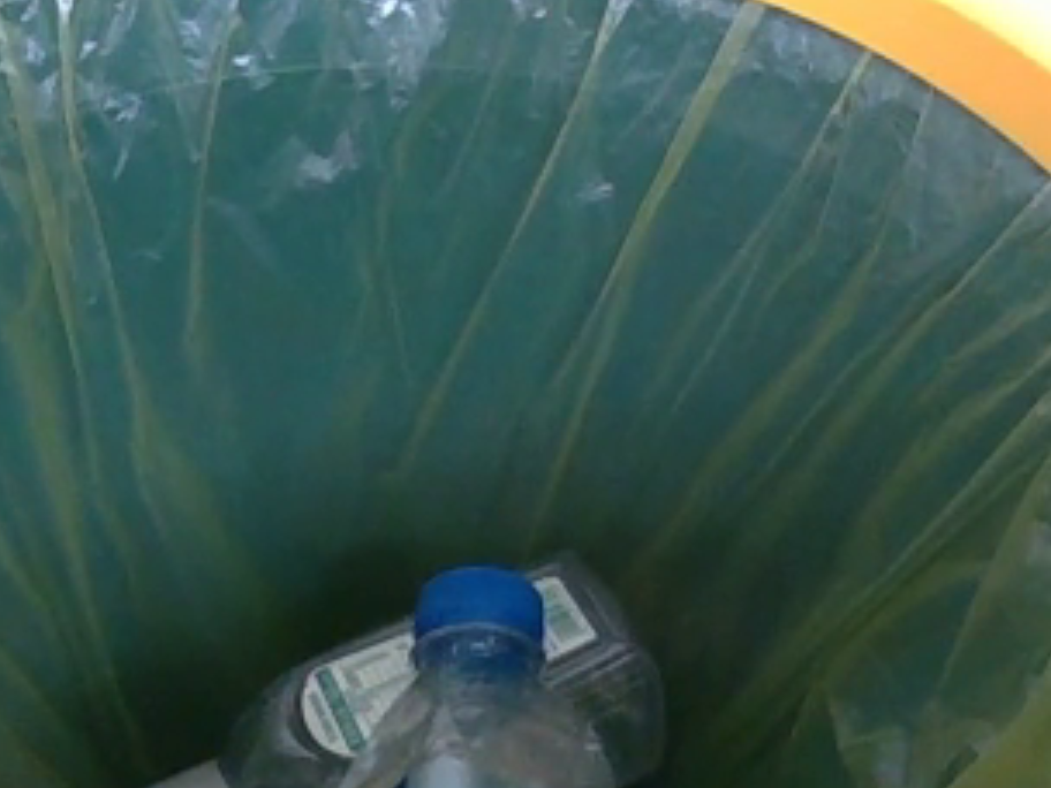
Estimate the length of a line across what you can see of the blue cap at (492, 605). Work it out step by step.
Actual size ≈ 2.9 cm
Edge pixels: (420, 601), (541, 608)
Apparent size = √((541 − 420)² + (608 − 601)²) = 121 px
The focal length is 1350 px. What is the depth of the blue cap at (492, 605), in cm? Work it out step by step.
Depth = focal length × actual size / apparent size = 1350 × 2.9 / 121 = 32.4 cm
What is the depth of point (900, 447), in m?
0.298
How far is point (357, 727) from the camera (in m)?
0.343
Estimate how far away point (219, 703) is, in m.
0.383
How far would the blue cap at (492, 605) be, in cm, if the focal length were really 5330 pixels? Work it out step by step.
Depth = focal length × actual size / apparent size = 5330 × 2.9 / 121 = 127.7 cm
